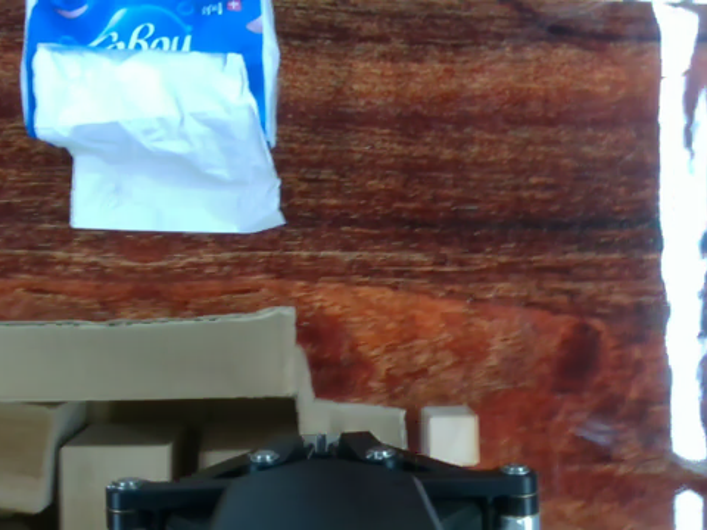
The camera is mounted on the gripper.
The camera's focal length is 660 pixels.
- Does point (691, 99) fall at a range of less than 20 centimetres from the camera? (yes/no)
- No
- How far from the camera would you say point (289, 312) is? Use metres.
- 0.260 metres
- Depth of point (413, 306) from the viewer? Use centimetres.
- 44.8 centimetres
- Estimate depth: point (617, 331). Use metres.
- 0.462 metres
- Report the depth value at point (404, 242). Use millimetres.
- 448 millimetres
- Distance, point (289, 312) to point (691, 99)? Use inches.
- 14.1 inches
